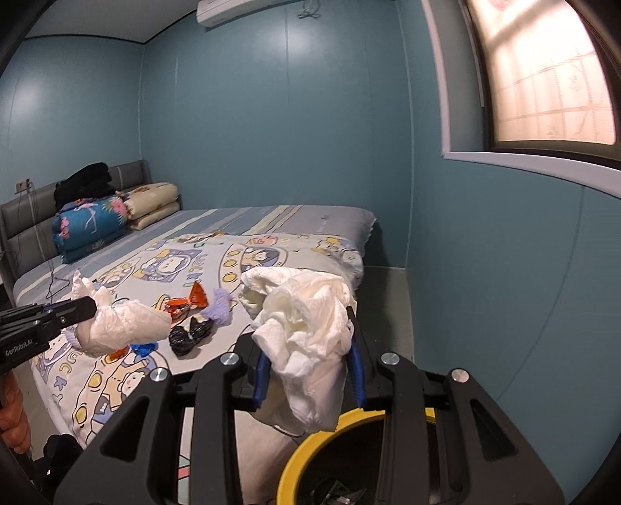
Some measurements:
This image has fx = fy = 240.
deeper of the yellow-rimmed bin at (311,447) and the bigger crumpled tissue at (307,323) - the yellow-rimmed bin
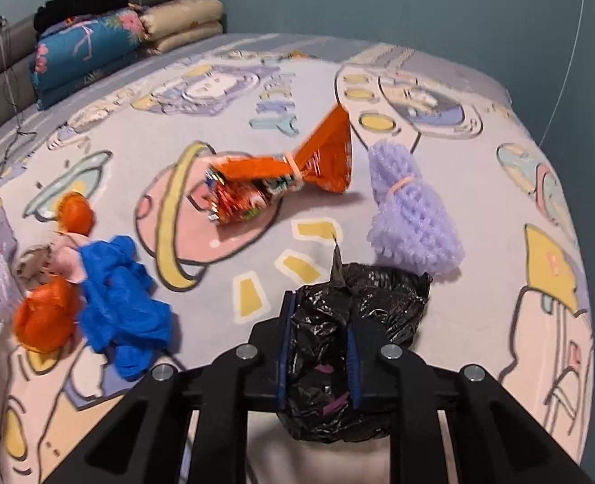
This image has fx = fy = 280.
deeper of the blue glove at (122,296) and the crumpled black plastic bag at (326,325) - the blue glove
